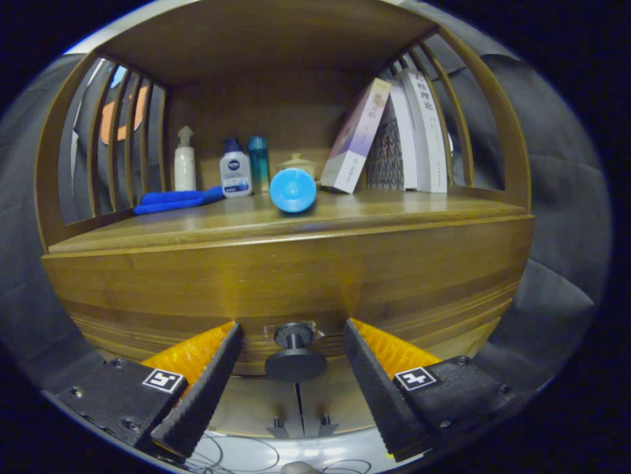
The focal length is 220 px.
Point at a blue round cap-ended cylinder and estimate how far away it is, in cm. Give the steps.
Location: (292, 190)
Endpoints: (269, 191), (317, 191)
Size in pixels = 317 − 269 = 48 px
Physical size ≈ 3.3 cm
Depth = focal length × physical size ÷ size in pixels = 220 × 3.3 ÷ 48 = 15.1 cm
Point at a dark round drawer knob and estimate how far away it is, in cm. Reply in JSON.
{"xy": [296, 354], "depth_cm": 10.1}
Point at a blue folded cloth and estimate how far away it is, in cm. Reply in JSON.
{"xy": [175, 200], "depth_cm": 31.2}
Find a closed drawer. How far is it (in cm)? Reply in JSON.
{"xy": [286, 283], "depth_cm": 12.6}
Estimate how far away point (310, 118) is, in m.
0.407
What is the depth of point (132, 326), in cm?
13.4
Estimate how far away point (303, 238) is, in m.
0.119
